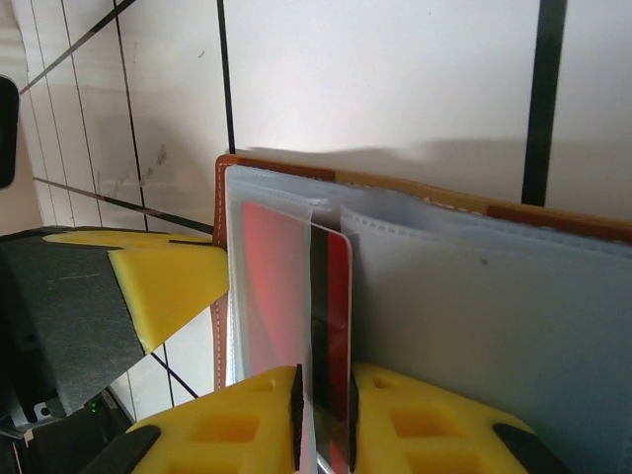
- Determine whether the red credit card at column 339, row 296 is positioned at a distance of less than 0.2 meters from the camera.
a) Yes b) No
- a) Yes
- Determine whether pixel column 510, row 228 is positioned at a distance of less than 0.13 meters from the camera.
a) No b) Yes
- b) Yes
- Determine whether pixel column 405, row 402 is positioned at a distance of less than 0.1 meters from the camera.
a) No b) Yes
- b) Yes
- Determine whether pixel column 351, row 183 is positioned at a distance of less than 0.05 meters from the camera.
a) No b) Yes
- a) No
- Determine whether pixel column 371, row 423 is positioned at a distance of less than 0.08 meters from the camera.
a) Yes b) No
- a) Yes
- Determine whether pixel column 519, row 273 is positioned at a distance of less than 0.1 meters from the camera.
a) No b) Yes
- b) Yes
